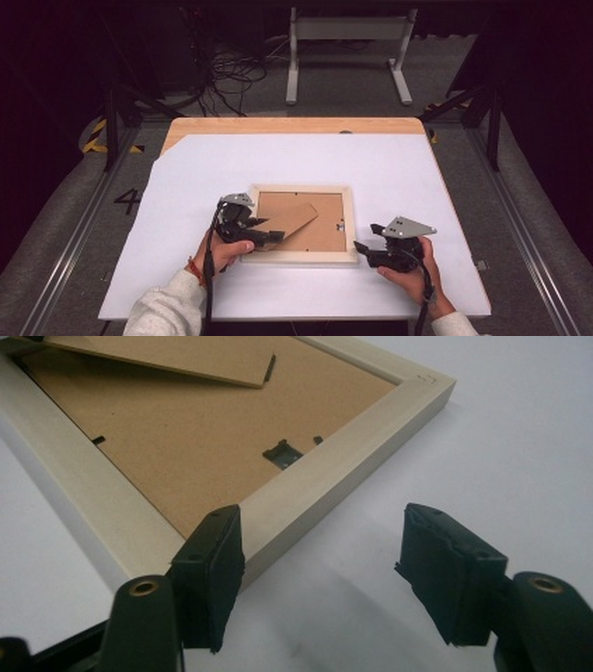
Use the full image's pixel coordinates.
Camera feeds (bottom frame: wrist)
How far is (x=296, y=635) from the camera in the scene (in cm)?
11.4

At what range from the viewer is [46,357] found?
0.21 metres

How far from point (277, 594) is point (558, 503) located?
0.495 ft

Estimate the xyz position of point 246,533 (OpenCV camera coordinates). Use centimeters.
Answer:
(-1.7, 1.0, 10.3)

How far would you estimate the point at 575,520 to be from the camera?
149 mm

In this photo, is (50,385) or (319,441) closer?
(319,441)

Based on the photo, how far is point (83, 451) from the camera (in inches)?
5.45

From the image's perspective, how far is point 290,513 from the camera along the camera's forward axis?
11.1 cm

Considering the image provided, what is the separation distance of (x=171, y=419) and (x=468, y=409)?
7.50 inches

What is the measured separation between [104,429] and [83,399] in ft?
0.11

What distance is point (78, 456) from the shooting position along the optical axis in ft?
0.45

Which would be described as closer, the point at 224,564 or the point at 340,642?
the point at 224,564

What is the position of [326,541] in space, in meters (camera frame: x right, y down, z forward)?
(0.014, 0.017, 0.139)

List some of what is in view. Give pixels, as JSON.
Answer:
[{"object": "small dark hanger clip", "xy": [284, 454]}]

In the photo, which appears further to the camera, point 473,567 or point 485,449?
point 485,449

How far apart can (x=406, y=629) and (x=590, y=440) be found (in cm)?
17.8

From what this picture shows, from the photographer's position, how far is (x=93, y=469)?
0.13 m

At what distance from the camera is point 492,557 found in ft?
0.21
